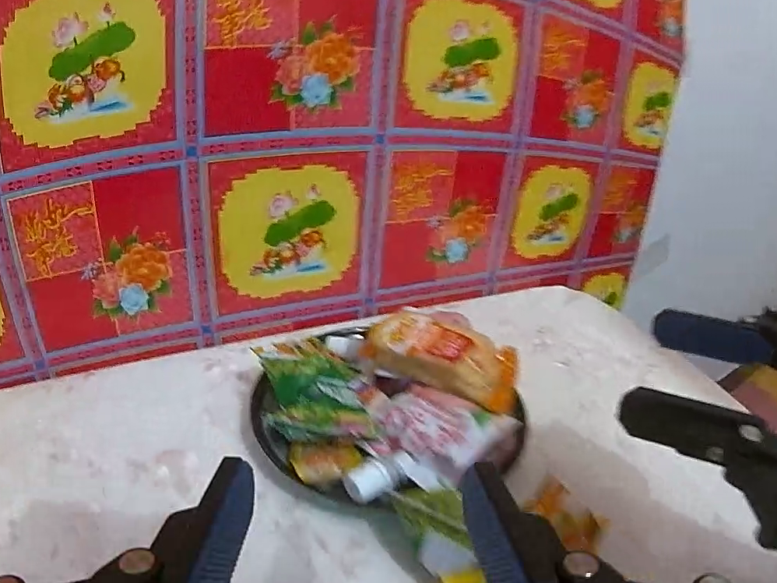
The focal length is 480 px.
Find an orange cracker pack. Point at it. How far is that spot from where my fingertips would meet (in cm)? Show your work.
Where the fingertips would meet: pixel (354, 468), depth ≈ 13.1 cm
Orange cracker pack: pixel (437, 355), depth ≈ 27.9 cm
Ahead = object depth − fingertip depth = 27.9 − 13.1 = 14.8 cm
Right of the fingertips ≈ 4.9 cm
Down from the fingertips ≈ -2.8 cm
Distance = √(ahead² + right² + down²) = √(14.8² + 4.9² + (-2.8)²) = 15.8 cm
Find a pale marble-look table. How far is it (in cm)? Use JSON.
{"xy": [102, 499], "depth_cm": 23.8}
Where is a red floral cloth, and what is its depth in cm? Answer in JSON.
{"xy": [250, 71], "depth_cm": 28.6}
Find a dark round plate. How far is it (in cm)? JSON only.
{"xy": [267, 446], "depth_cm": 26.2}
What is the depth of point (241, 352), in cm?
36.7
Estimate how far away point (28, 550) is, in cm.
19.9
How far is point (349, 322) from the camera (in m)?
0.44
